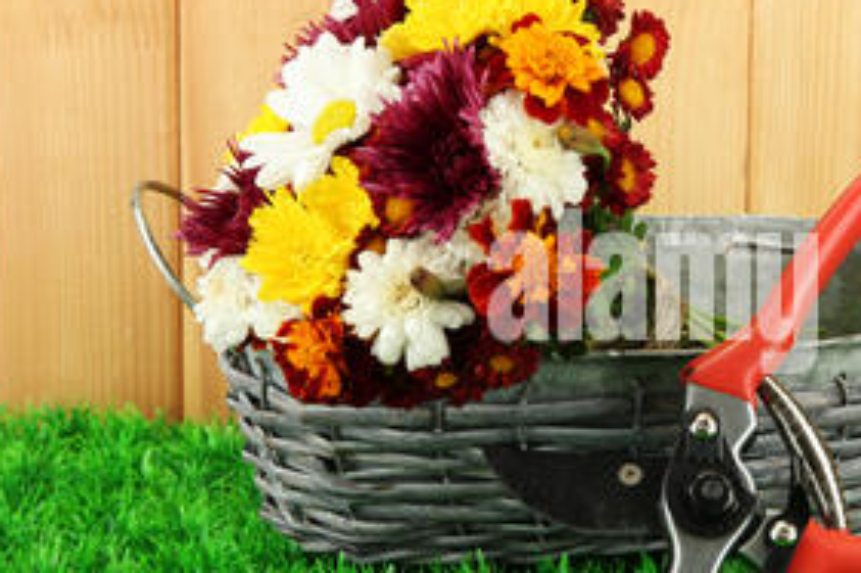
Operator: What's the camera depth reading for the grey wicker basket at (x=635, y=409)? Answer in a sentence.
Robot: Looking through the camera, the grey wicker basket at (x=635, y=409) is about 655 mm away.
